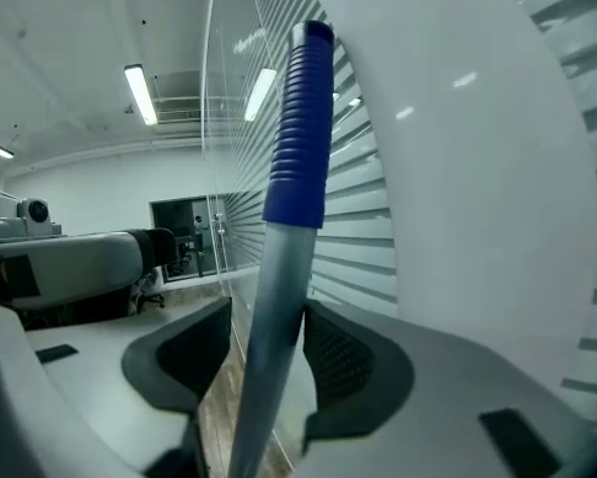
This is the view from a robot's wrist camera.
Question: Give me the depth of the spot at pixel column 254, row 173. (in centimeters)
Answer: 40.9 centimeters

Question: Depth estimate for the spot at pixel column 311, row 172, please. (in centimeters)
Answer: 9.3 centimeters

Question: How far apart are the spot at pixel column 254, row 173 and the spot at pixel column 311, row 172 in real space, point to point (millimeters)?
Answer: 355 millimeters

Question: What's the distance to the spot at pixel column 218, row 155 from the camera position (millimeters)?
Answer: 958 millimeters

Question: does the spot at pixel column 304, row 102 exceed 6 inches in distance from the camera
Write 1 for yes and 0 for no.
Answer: 0

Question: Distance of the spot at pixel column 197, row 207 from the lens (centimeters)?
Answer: 374.6 centimeters

